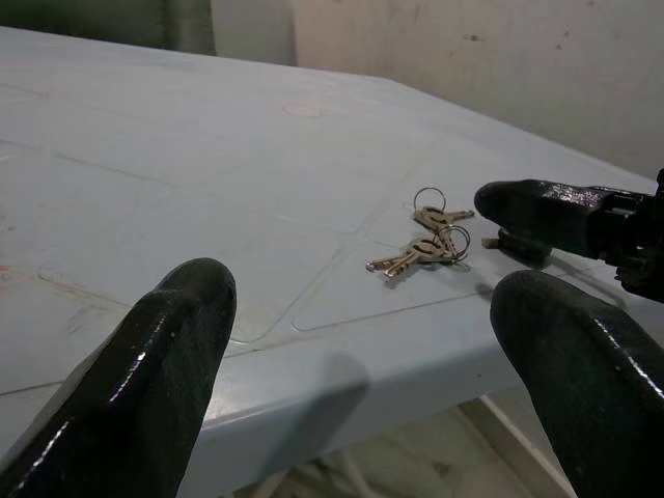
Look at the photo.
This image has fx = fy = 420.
Note to self: check how much farther the spot at pixel <585, 274> is from the camera than the spot at pixel <230, 388>. -> It's 114 mm farther away.
Which object has the greater depth, the spot at pixel <508, 228> or the spot at pixel <550, 108>? -> The spot at pixel <550, 108>, by depth.
Do you think the spot at pixel <376, 138> or the spot at pixel <71, 128> is closer to the camera? -> Should be the spot at pixel <71, 128>.
Estimate the true distance between the spot at pixel <230, 388> and the spot at pixel <291, 423>. -> About 23 mm, straight-line.
distance from camera to the spot at pixel <291, 423>? -> 143 mm from the camera.
